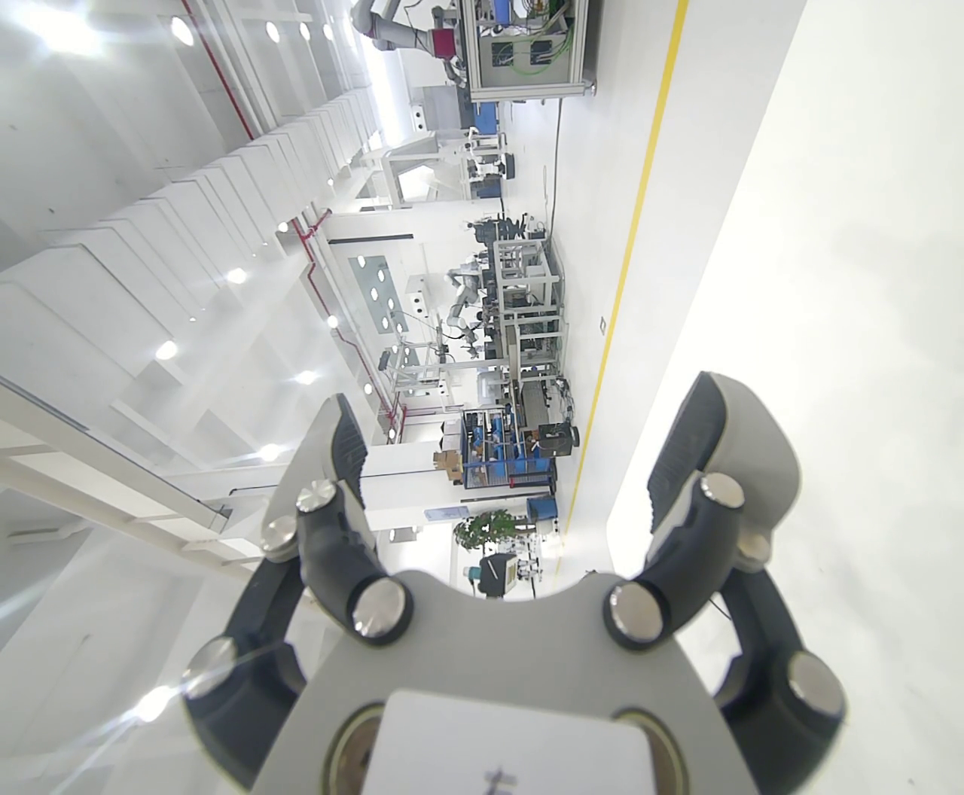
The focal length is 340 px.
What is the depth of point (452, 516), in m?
5.475
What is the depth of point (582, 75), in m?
2.483
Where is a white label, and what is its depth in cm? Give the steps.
Pixel: (437, 744)
Opposite edges: (376, 742), (647, 742)
Apparent span = 647 - 376 = 271 px
Physical span: about 3.6 cm
Distance = focal length * physical span / apparent span = 340 * 3.6 / 271 = 4.5 cm
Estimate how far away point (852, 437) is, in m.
0.221
